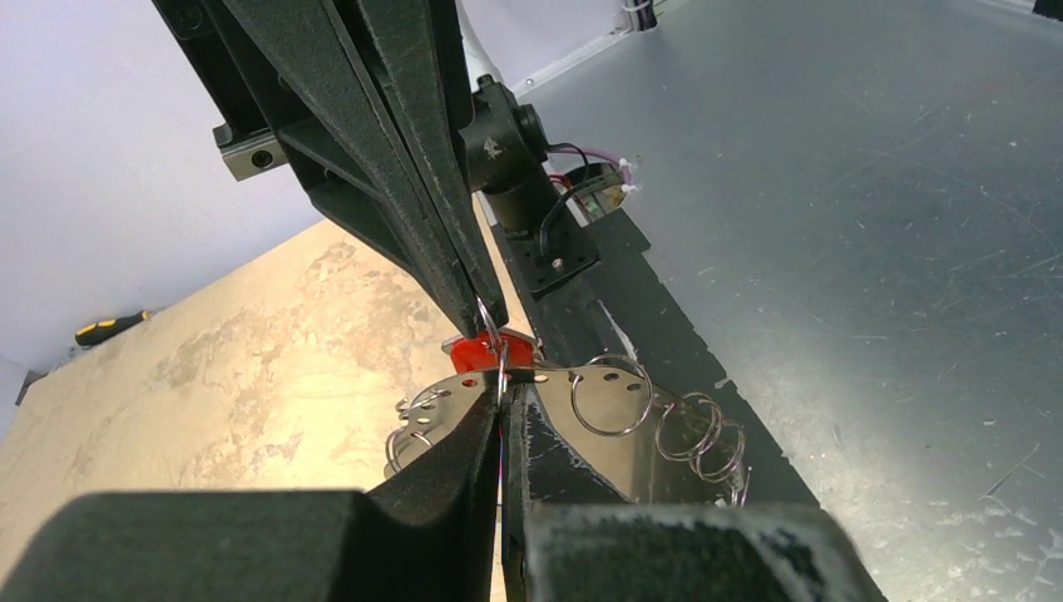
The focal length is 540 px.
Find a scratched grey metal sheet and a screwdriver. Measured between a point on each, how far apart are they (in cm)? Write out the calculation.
Scratched grey metal sheet: pixel (839, 126), depth ~ 46.6 cm
Screwdriver: pixel (104, 329), depth ~ 78.6 cm
Gap across the image ~ 92.3 cm
Depth gap = 78.6 - 46.6 = 32.0 cm
Straight-line distance = sqrt(gap across the image**2 + depth gap**2) = sqrt(92.3**2 + 32.0**2) = 97.7 cm
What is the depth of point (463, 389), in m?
0.154
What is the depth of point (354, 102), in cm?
11.4
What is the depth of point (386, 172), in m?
0.117
